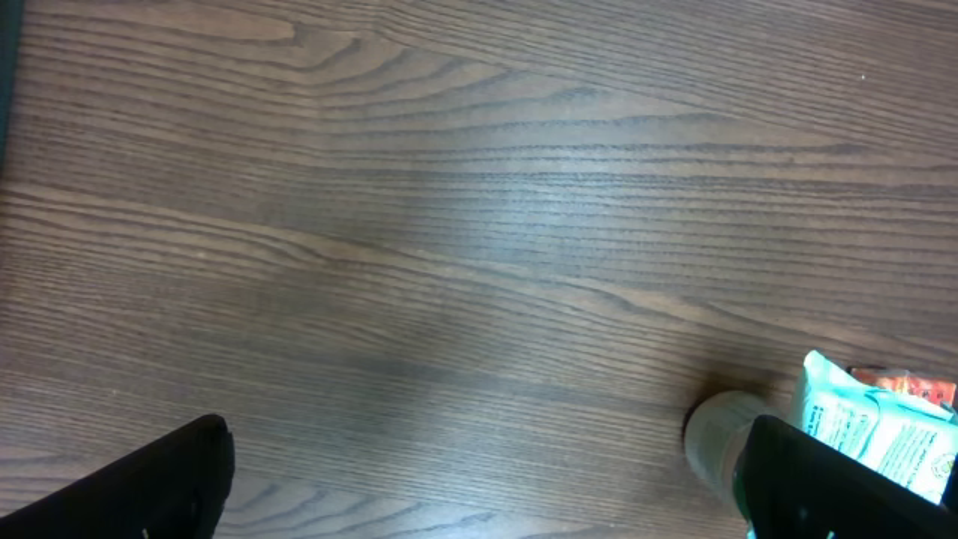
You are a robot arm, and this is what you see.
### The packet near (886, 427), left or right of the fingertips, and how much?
0.18 meters to the right.

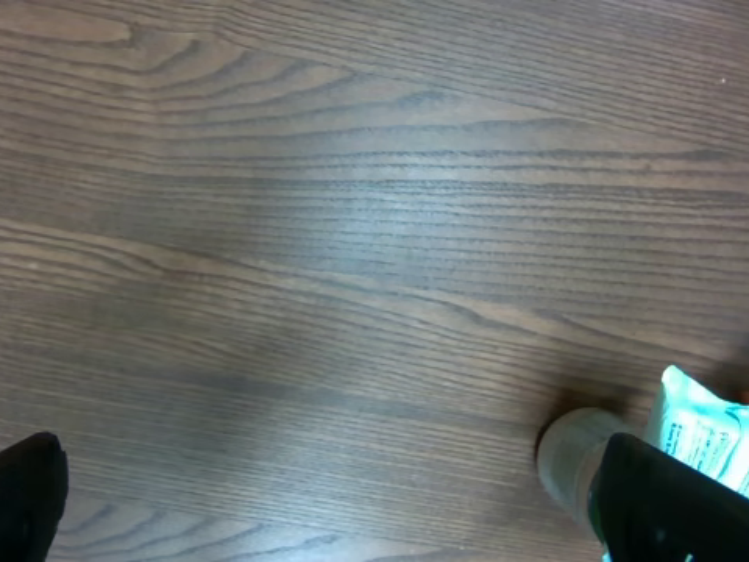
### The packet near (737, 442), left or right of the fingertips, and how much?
0.18 meters to the right.

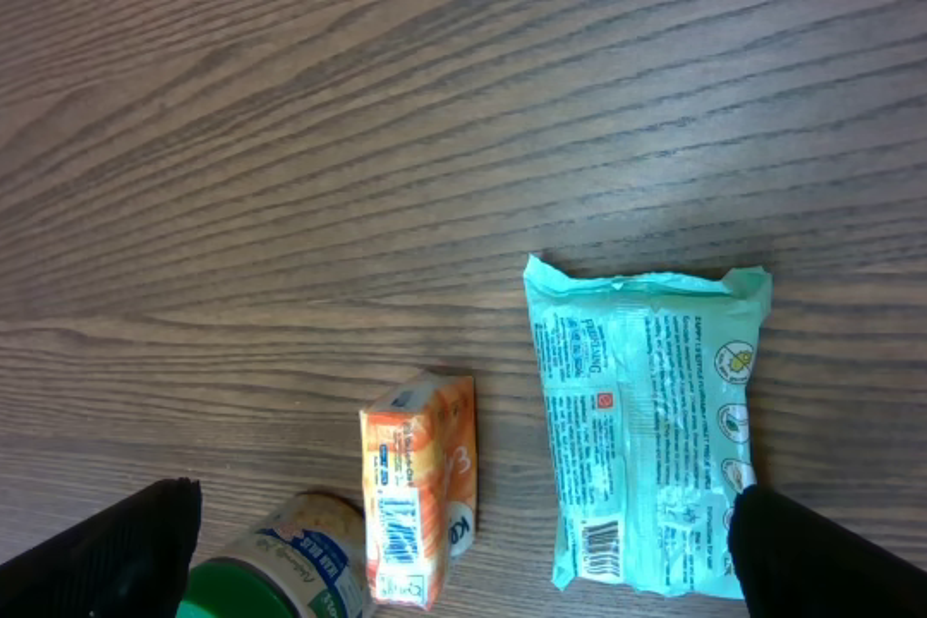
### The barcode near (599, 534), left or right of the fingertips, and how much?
0.05 meters to the right.

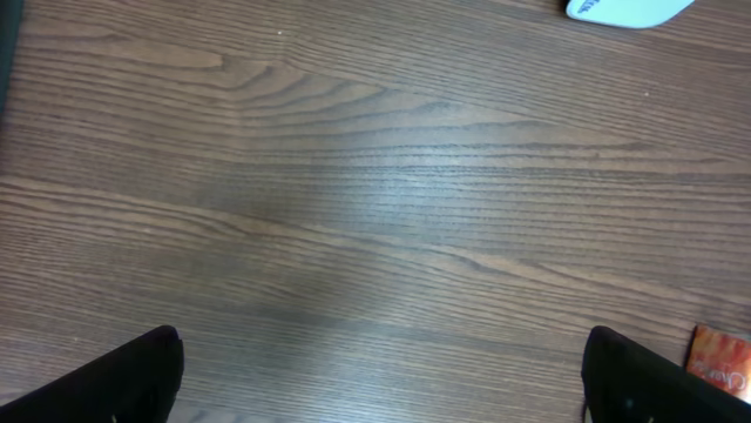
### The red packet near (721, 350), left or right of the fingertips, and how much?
0.29 meters to the right.

